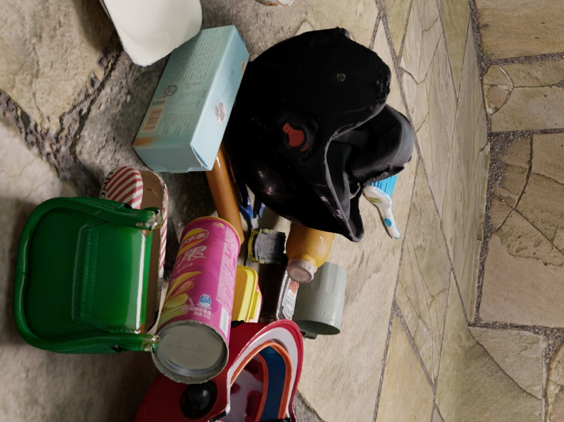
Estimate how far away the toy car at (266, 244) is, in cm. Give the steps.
Edge pixels: (247, 245), (285, 245)
Physical size parallel to the image plane: about 5.3 cm
Apparent size = 285 - 247 = 38 px
Focal length: about 620 px
Distance = focal length * physical size / apparent size = 620 * 5.3 / 38 = 86.5 cm
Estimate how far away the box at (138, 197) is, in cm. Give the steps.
Edge pixels: (110, 171), (156, 321)
Physical size parallel to the image plane: about 14.8 cm
Apparent size = sqrt((156 - 110)^2 + (321 - 171)^2) = 157 px
Distance = focal length * physical size / apparent size = 620 * 14.8 / 157 = 58.4 cm
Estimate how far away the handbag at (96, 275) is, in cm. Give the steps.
Edge pixels: (88, 197), (88, 354)
Physical size parallel to the image plane: about 13.1 cm
Apparent size = 354 - 197 = 157 px
Distance = focal length * physical size / apparent size = 620 * 13.1 / 157 = 51.7 cm
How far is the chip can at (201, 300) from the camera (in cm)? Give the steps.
Edge pixels: (215, 216), (183, 383)
Physical size parallel to the image plane: about 17.5 cm
Apparent size = sqrt((215 - 183)^2 + (383 - 216)^2) = 170 px
Distance = focal length * physical size / apparent size = 620 * 17.5 / 170 = 63.8 cm
